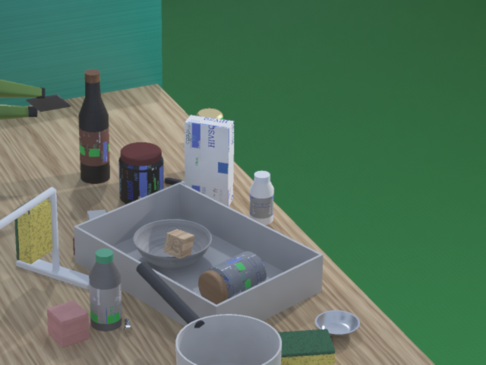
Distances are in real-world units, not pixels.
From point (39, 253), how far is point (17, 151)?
56.0 cm

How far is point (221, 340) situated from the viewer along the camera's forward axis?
2.773 meters

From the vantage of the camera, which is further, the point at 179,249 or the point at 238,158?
the point at 238,158

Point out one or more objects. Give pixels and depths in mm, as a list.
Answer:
- tile (48,103): 3288 mm
- sponge (307,347): 2776 mm

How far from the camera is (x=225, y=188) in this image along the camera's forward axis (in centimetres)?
326.8

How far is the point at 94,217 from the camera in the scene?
320.7 cm

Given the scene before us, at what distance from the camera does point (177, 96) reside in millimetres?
5936

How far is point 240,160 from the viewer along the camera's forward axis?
5493mm

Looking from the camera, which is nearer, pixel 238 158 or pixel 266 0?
pixel 238 158

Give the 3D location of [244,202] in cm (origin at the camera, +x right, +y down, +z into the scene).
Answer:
(0.2, 4.0, 330.6)

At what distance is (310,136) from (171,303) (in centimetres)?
292.3

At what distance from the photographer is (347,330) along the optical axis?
2886 millimetres

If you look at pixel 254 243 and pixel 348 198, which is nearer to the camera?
pixel 254 243

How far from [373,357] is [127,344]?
1.367 ft

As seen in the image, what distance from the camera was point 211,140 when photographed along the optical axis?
323.0 cm

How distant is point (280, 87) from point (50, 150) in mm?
2590

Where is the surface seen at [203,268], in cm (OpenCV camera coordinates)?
(-7.3, 15.6, 307.1)

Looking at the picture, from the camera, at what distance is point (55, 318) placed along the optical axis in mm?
2826
